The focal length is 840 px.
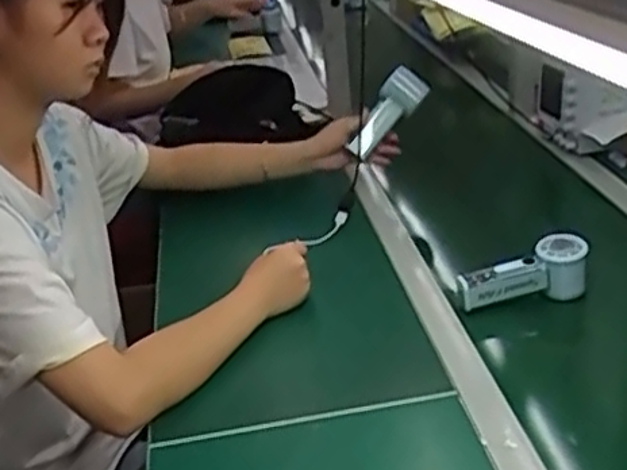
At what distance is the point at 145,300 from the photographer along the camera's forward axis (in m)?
1.148

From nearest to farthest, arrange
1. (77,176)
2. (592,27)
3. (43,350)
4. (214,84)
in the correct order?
(592,27), (43,350), (77,176), (214,84)

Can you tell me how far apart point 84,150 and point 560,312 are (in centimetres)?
62.3

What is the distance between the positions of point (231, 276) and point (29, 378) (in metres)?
0.374

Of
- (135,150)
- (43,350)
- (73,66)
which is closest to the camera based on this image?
(43,350)

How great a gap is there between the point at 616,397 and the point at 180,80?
108.6 centimetres

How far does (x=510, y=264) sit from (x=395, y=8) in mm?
1421

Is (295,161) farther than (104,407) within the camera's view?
Yes

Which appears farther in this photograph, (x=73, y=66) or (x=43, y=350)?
(x=73, y=66)

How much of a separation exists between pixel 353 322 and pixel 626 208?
18.05 inches

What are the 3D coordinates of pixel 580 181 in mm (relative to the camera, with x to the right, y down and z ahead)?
(419, -84, 1303)

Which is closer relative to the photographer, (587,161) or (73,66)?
(73,66)

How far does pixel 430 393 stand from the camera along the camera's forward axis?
0.820 metres

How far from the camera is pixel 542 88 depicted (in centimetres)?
134.7

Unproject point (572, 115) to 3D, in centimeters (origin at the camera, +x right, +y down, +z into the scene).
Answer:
(38.5, -17.8, 123.5)

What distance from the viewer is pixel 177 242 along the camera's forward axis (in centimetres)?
119.5

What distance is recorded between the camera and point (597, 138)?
1.232 m

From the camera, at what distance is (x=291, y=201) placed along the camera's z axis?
1189mm

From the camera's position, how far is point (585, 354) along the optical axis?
1.358 m

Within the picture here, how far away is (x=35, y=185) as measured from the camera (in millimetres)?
979

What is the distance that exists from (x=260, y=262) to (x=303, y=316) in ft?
0.342

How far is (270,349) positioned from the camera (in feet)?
2.999

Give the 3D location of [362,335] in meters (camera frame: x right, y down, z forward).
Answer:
(0.055, 0.113, 0.936)
